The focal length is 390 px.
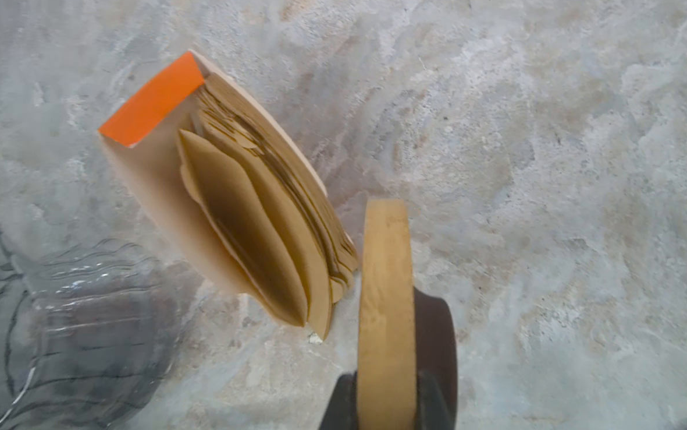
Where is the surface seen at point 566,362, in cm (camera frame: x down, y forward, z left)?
(8.4, 23.7, -13.7)

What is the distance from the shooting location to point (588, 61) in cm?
26.1

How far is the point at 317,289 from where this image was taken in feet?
0.794

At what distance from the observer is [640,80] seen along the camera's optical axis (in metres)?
0.252

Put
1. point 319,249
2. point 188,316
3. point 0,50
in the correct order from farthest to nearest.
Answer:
point 0,50 > point 188,316 > point 319,249

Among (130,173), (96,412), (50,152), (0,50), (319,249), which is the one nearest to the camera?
(130,173)

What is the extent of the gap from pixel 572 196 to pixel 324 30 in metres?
0.219

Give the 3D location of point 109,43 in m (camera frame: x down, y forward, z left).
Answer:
(-0.136, 0.340, 0.195)

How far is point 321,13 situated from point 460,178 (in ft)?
0.550

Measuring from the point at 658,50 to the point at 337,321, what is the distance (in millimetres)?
290

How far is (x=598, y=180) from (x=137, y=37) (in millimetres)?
374

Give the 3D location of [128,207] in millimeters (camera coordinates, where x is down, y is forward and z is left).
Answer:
(-7, 310, 157)

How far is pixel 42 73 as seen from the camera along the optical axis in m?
0.347

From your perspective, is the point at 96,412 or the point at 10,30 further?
the point at 10,30

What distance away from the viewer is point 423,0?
0.293m

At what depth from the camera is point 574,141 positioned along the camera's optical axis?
0.836 feet

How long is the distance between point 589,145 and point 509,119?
5.7 centimetres

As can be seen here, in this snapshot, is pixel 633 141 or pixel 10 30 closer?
pixel 633 141

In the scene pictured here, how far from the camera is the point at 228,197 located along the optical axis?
20.6 centimetres

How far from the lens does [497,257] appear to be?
0.254m

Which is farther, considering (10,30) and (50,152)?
(10,30)

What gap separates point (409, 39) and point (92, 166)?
26.1 cm

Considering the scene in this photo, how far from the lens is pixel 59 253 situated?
315 millimetres
